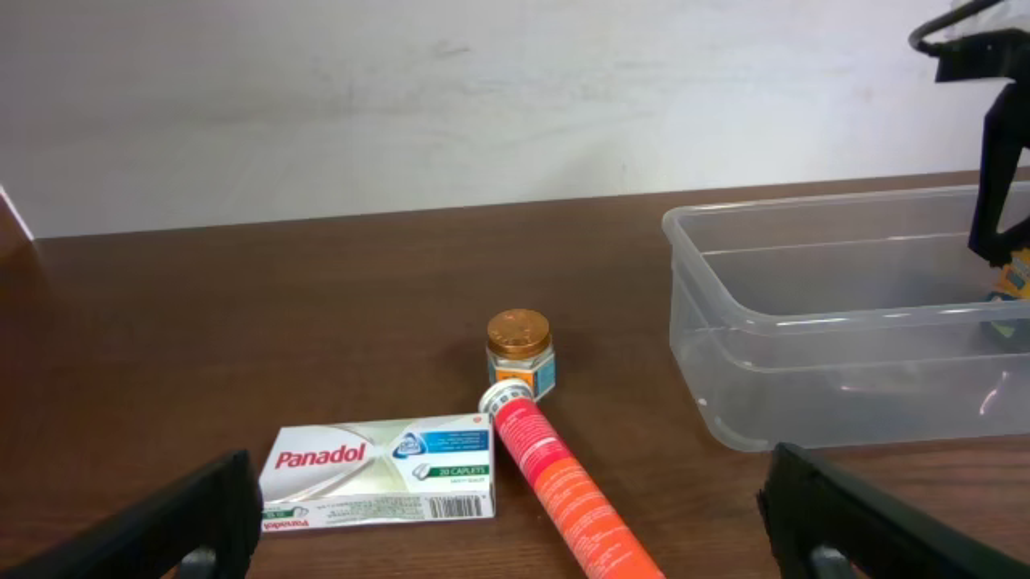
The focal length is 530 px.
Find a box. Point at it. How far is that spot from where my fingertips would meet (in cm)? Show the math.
Where the fingertips would meet: at (509, 476), depth ≈ 9.5 cm
Box: at (391, 472), depth ≈ 26.5 cm
Forward = object depth - fingertip depth = 26.5 - 9.5 = 17.0 cm
Right of the fingertips ≈ -6.1 cm
Down from the fingertips ≈ 5.8 cm
Distance = sqrt(forward^2 + right^2 + down^2) = sqrt(17.0^2 + (-6.1)^2 + 5.8^2) = 19.0 cm
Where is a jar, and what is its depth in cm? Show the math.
Position in the image: (520, 348)
Edges: (488, 353), (554, 353)
Size in pixels = 554 - 488 = 66 px
Actual size ≈ 4.1 cm
Distance = focal length * actual size / size in pixels = 530 * 4.1 / 66 = 32.9 cm
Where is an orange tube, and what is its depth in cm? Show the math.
Position in the image: (581, 497)
Edges: (544, 505), (587, 474)
Size in pixels = sqrt((587 - 544)^2 + (505 - 474)^2) = 53 px
Actual size ≈ 2.6 cm
Distance = focal length * actual size / size in pixels = 530 * 2.6 / 53 = 26.0 cm
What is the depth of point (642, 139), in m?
0.594
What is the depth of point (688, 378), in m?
0.335
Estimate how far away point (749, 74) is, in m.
0.560
